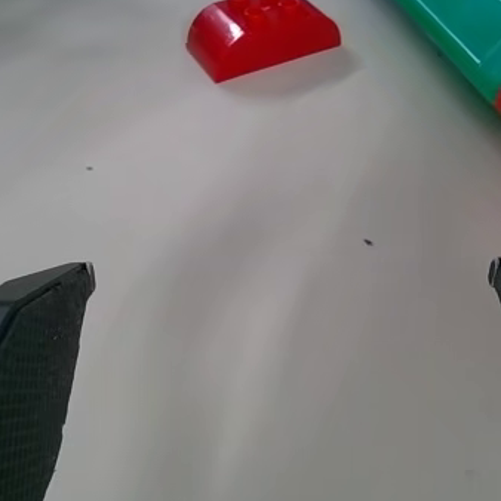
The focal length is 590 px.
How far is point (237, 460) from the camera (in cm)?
14.3
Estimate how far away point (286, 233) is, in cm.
19.3
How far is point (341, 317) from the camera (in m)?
0.17
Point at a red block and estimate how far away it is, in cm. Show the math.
Pixel: (243, 33)
Edges: (189, 47), (317, 9)
Apparent size = √((317 - 189)² + (47 - 9)²) = 134 px
Real size ≈ 5.9 cm
Distance = focal length × real size / apparent size = 590 × 5.9 / 134 = 26.0 cm
